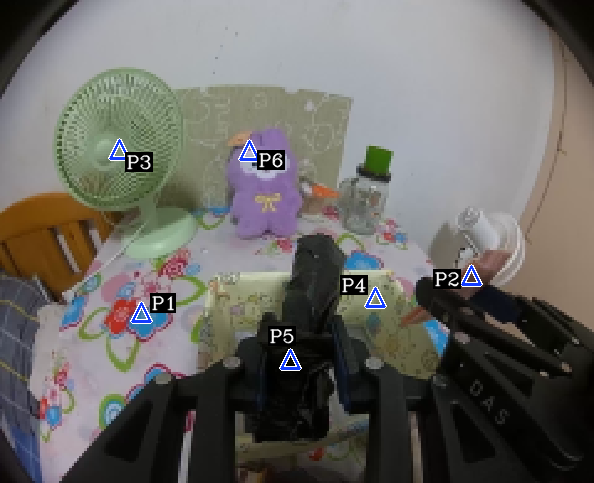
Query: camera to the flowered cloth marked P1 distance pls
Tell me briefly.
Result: I'd estimate 26cm.
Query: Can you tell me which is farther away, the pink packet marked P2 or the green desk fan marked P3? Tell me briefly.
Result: The green desk fan is further away.
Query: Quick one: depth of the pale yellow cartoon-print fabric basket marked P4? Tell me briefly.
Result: Roughly 26cm from the viewpoint.
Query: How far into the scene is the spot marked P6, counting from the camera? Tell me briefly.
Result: That's 39cm.
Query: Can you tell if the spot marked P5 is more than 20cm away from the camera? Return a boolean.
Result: false
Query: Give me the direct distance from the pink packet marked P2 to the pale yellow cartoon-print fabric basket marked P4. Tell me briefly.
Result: They're about 15cm apart.
